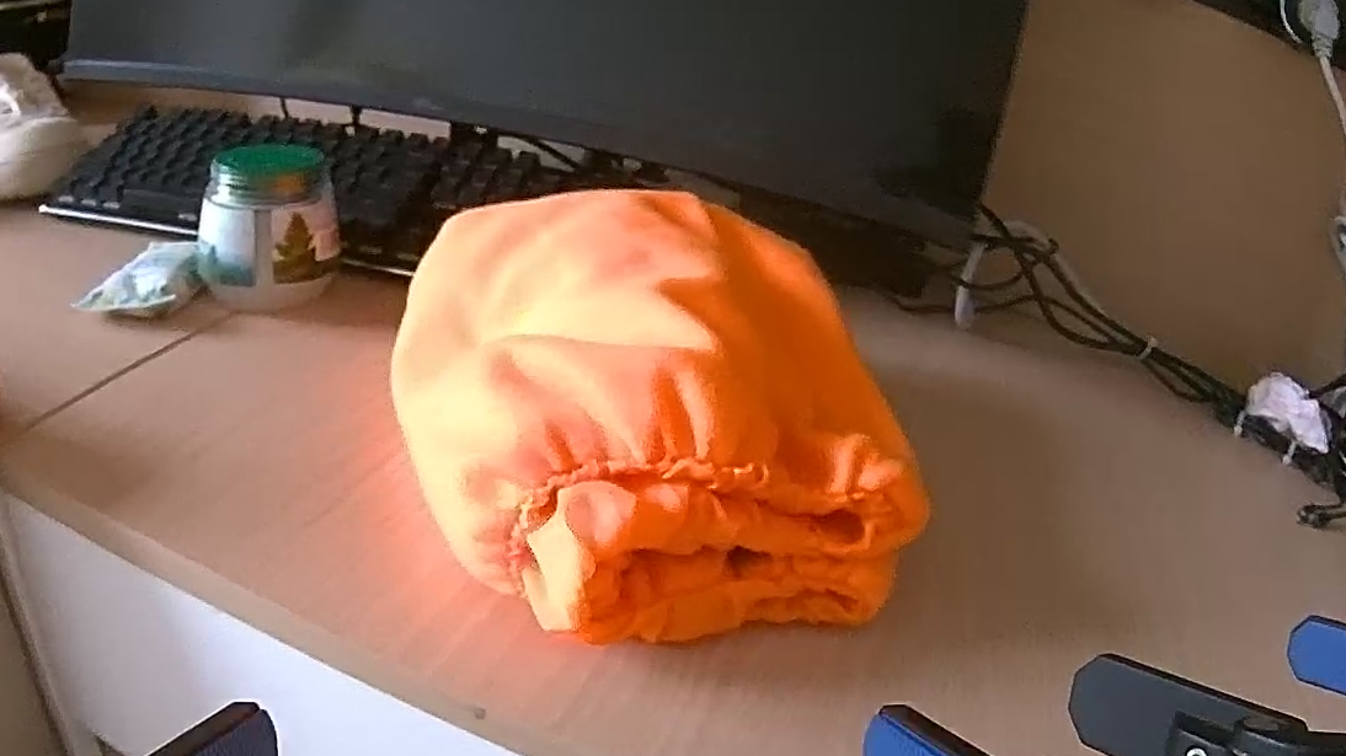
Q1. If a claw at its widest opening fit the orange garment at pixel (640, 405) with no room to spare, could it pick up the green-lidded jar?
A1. yes

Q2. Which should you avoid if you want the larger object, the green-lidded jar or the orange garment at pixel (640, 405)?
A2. the green-lidded jar

